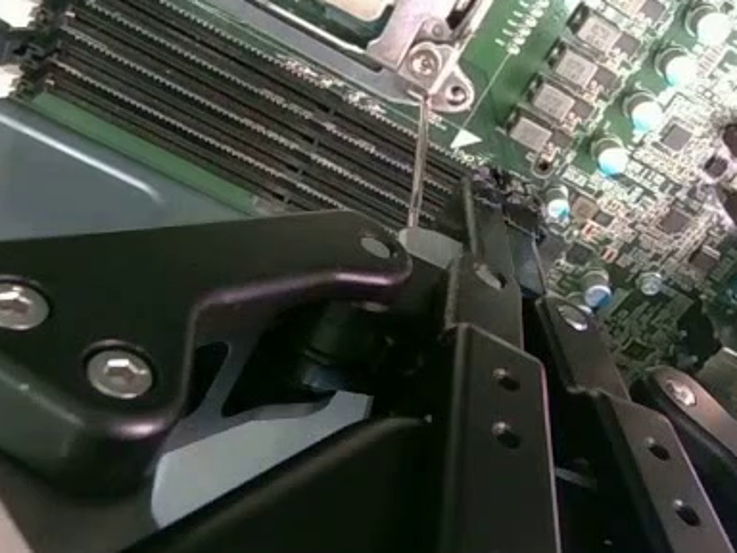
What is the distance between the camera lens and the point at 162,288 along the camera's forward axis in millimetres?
85

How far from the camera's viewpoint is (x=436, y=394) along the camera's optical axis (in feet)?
0.302

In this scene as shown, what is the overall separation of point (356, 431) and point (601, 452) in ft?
0.102

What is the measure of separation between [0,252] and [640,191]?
0.177m

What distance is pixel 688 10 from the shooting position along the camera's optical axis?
18.5 centimetres

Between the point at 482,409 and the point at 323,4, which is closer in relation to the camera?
the point at 482,409

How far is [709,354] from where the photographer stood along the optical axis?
0.213 meters

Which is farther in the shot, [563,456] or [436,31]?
[436,31]

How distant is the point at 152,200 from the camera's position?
0.217 m

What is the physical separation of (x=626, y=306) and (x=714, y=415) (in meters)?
0.126

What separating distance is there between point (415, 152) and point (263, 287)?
0.411 feet

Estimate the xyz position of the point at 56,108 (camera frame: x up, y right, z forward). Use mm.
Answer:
(46, -86, 215)

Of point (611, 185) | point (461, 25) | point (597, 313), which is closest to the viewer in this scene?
point (461, 25)

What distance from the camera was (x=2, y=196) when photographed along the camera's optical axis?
191mm

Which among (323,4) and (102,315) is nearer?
(102,315)

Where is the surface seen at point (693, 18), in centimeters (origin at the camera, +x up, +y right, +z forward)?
(6.4, 8.1, 18.2)

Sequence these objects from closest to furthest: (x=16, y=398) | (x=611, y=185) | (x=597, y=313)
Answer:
1. (x=16, y=398)
2. (x=611, y=185)
3. (x=597, y=313)

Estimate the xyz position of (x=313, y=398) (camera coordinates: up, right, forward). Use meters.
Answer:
(-0.017, -0.008, 0.109)

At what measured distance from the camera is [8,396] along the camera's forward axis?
6.8cm

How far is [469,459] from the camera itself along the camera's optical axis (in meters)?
0.076

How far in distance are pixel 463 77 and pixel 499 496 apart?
0.484ft

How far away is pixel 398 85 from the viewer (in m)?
0.202

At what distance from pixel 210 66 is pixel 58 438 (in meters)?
0.154
